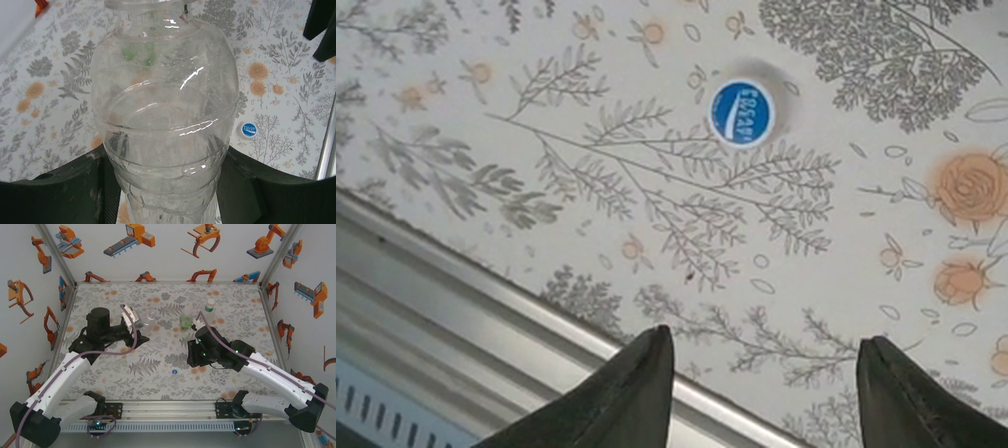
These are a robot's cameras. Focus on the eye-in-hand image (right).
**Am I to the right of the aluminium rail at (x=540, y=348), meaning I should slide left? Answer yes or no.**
yes

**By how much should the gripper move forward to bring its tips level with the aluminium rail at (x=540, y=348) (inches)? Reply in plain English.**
For the fingertips to be even with the aluminium rail at (x=540, y=348), the arm must advance 5 inches.

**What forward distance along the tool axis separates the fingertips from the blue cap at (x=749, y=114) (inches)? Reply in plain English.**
The forward distance from the fingertips along the tool axis to the blue cap at (x=749, y=114) is 6 inches.

